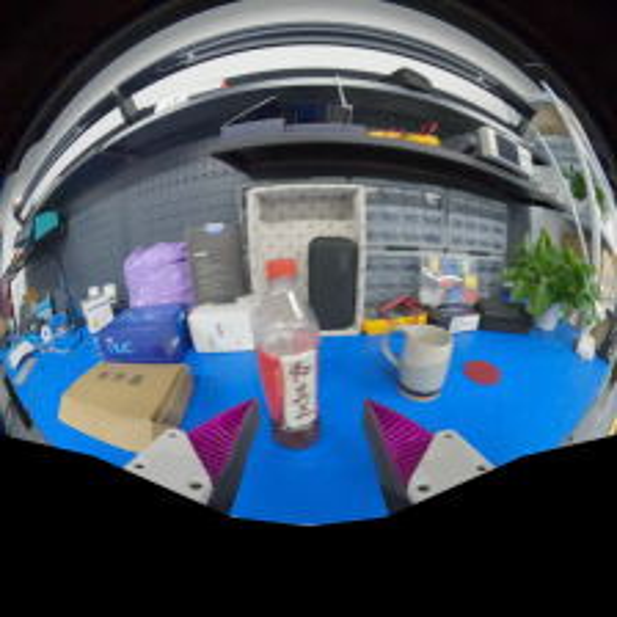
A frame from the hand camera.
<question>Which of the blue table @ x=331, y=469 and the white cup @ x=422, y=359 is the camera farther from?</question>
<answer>I'd go with the white cup.</answer>
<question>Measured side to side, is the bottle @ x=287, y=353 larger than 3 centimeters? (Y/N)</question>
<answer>Y</answer>
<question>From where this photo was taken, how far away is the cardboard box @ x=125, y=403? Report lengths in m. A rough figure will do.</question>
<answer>It's about 0.24 meters away.</answer>
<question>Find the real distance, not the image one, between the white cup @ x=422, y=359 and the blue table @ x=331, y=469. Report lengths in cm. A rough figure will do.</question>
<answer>The distance is about 20 centimeters.</answer>
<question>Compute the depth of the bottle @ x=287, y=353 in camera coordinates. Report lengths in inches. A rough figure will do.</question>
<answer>Close to 8 inches.</answer>
